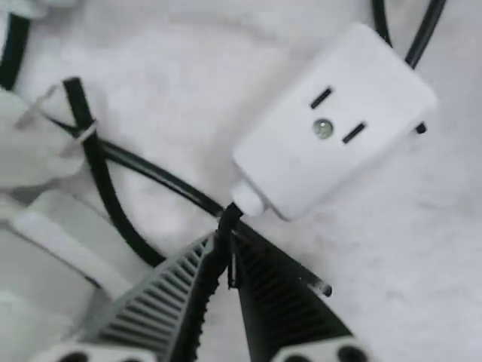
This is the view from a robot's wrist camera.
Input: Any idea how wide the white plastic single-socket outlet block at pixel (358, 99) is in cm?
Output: About 3.0cm.
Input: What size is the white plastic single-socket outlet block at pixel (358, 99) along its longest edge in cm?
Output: About 6.2cm.
